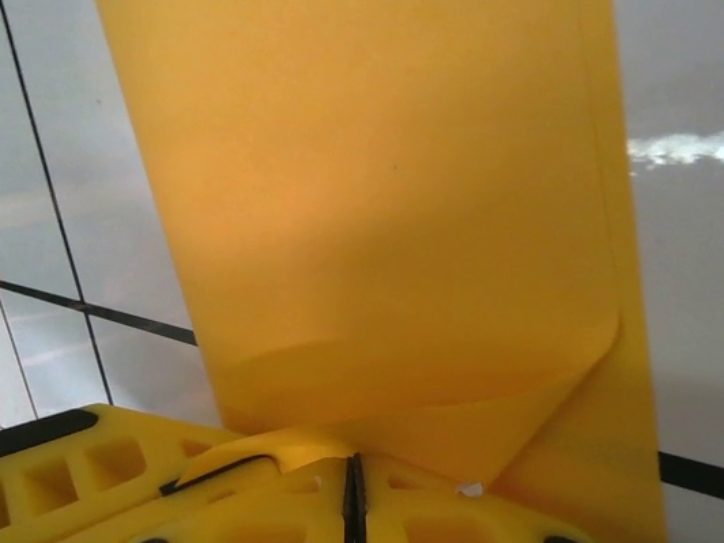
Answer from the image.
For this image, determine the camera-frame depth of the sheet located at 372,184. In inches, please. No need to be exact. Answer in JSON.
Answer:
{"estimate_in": 3}
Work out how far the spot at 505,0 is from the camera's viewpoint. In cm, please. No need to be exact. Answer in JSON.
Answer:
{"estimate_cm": 6}
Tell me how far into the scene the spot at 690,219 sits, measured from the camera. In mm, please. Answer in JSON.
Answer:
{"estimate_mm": 55}
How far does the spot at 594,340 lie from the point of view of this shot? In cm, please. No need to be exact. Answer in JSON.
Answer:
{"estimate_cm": 6}
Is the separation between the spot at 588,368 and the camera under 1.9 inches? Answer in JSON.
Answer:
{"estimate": false}
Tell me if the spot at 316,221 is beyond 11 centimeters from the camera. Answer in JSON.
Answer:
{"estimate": false}
